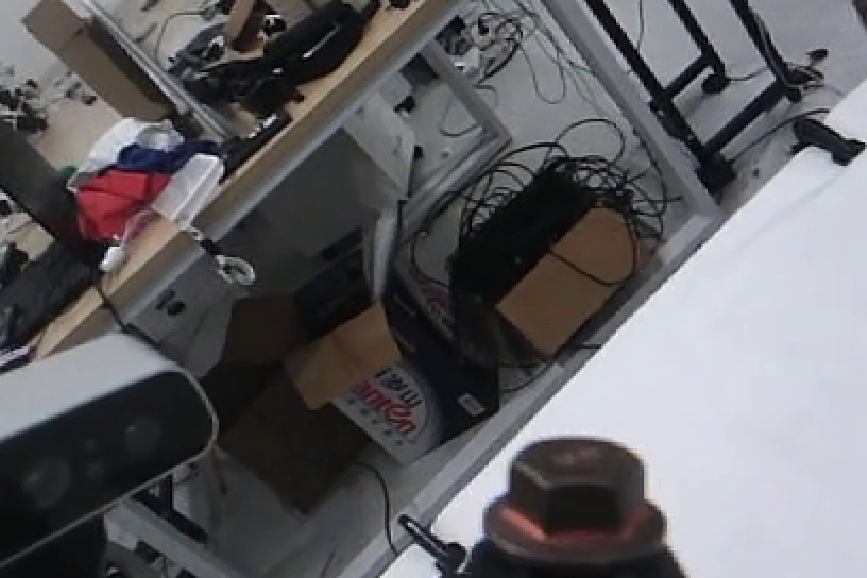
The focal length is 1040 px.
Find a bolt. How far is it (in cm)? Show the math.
Location: (572, 508)
Edges: (496, 502), (649, 502)
Size in the image = 649 - 496 = 153 px
Real size ≈ 1.8 cm
Depth = focal length * real size / size in the image = 1040 * 1.8 / 153 = 12.2 cm
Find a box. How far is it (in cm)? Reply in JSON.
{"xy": [73, 37], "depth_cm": 183.7}
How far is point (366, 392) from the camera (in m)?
2.08
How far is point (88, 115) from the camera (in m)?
3.02
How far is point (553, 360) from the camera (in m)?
2.13
